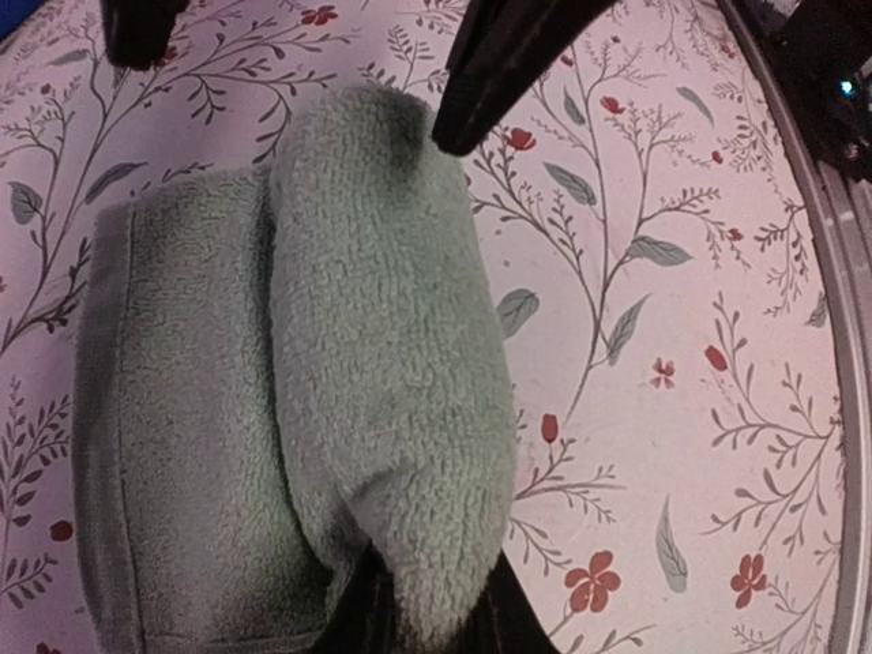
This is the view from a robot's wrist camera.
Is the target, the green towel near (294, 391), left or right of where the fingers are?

left

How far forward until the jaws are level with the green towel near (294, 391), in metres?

0.008

